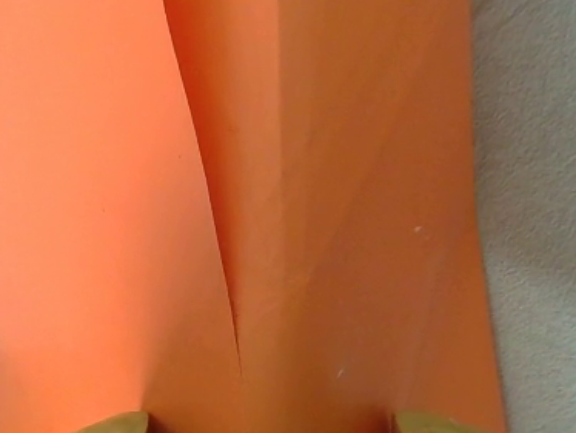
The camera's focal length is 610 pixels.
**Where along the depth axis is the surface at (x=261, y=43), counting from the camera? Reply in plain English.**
The surface at (x=261, y=43) is at a depth of 6.7 cm.

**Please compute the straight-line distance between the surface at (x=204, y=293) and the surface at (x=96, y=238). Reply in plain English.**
Taking depth into account, the surface at (x=204, y=293) and the surface at (x=96, y=238) are 2.5 cm apart.

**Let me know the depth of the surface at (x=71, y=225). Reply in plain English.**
The surface at (x=71, y=225) lies at roughly 9.5 cm from the camera.

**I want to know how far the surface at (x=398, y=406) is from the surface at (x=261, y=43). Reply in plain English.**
The real-world distance between the surface at (x=398, y=406) and the surface at (x=261, y=43) is approximately 5.3 cm.

